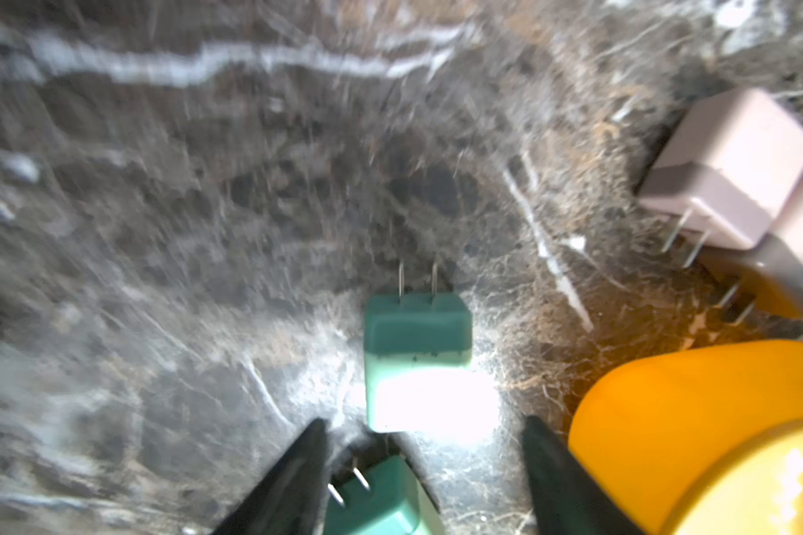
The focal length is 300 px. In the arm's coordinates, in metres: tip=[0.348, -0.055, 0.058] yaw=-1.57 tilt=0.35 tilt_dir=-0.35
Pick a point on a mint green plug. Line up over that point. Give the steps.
Mint green plug: at (391, 508)
Going straight down, the gripper lands at: (419, 406)
Gap right in the picture ≈ -0.010 m
Gap up in the picture ≈ -0.044 m
Picture right, in the arm's axes = (cos(yaw), sin(yaw)) = (cos(-1.57), sin(-1.57)) = (0.001, -1.000)
Picture up, in the arm's axes = (-sin(yaw), cos(yaw)) = (1.000, 0.001)
Move = gap right × picture right + gap up × picture up = -0.010 × (0.001, -1.000) + (-0.044) × (1.000, 0.001) = (-0.044, 0.010) m
Target = tip + move = (0.348, -0.055) + (-0.044, 0.010) = (0.304, -0.045) m
Length of the move = √((-0.044)² + 0.010²) = 0.045 m
Lined up already (within 0.02 m)? 0.045 ≥ 0.02, so no
